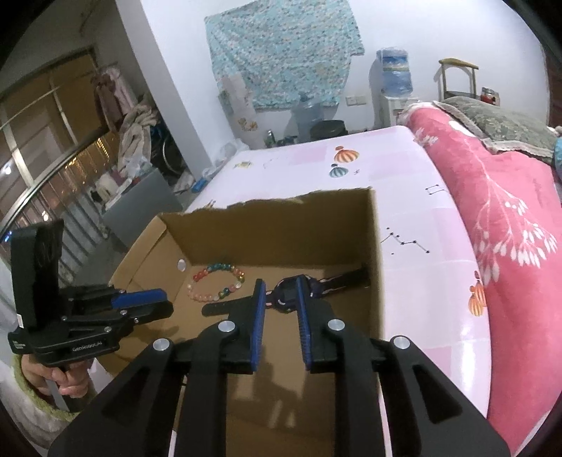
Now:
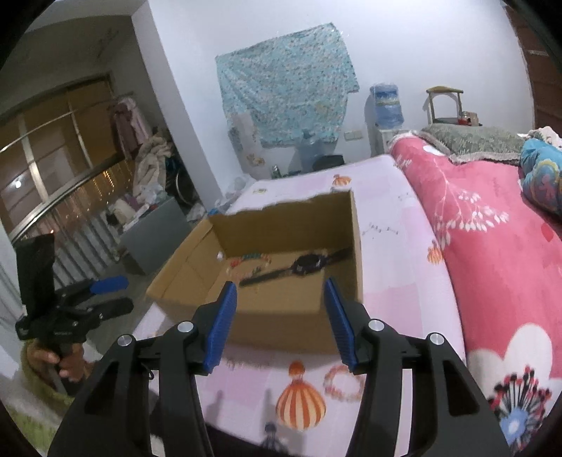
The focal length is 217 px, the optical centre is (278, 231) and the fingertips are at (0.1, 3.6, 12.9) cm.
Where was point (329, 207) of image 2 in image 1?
[335, 209]
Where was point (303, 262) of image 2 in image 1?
[288, 289]
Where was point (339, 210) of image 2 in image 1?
[349, 214]
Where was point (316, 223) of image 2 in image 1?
[312, 233]
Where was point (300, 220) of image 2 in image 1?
[288, 225]
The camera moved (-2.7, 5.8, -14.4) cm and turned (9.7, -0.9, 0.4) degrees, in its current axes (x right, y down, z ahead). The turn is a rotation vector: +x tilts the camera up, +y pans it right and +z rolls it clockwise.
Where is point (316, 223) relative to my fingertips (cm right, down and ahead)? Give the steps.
Same point in image 1: (312, 233)
Lens distortion: small
Without the rotation = (312, 233) rotated by (-9.7, 0.9, -0.4) degrees = (316, 270)
Shift in y = 270 - 223 = 47 px
Pixels from centre = 270 - 231 = 39 px
Depth = (focal length * move down - pixels from centre * move ahead) / shift = (217 * 5.8 - 39 * (-14.4)) / 47 = (1258.6 - (-561.6)) / 47 = 1820.2 / 47 = 38.7 cm
Right of the camera = (x - centre x) * depth / focal length = (316 - 278) * 38.7 / 217 = 6.8 cm
Down from the camera = (y - centre y) * depth / focal length = (223 - 231) * 38.7 / 217 = -1.4 cm
Offset = (right, down, depth) - fingertips = (6.8, -1.4, 38.7) - (0.1, 3.6, 12.9) = (6.7, -5.0, 25.8) cm
Would closing now pinch that exact spot? no
